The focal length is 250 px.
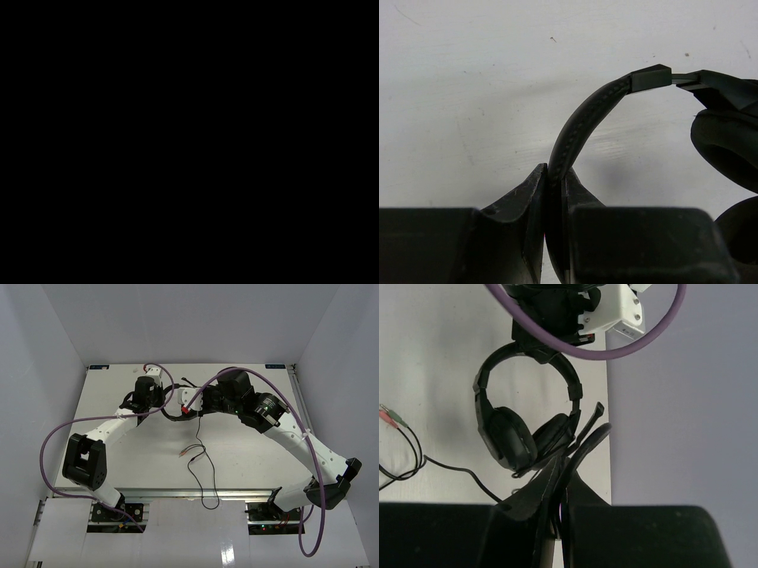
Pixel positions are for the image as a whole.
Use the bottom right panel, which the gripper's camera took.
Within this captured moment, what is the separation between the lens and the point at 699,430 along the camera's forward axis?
0.57 metres

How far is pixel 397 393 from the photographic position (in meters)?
0.39

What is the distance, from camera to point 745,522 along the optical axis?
0.51 m

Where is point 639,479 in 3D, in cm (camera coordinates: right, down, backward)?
(20.1, 15.3, -69.0)

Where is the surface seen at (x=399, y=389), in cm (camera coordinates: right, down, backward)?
(-26.5, -5.7, -38.8)

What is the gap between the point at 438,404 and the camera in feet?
1.40

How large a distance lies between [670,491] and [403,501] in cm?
57.9

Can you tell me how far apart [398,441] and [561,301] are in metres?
0.33

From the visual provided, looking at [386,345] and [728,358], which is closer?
[386,345]

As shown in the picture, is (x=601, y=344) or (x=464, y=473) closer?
(x=464, y=473)

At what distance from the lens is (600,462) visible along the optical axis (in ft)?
2.35

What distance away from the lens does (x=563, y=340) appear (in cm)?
29.2

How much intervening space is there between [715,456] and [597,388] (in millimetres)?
347

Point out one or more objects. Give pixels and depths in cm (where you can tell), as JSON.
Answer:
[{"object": "boom mic", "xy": [592, 419]}, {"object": "headphones", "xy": [517, 435], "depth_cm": 30.4}, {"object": "white wall", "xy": [684, 435], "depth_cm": 59.8}]

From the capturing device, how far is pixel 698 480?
577 millimetres

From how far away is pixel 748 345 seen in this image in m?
0.50

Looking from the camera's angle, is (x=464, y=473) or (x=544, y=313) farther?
(x=464, y=473)

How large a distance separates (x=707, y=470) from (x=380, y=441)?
2.099ft
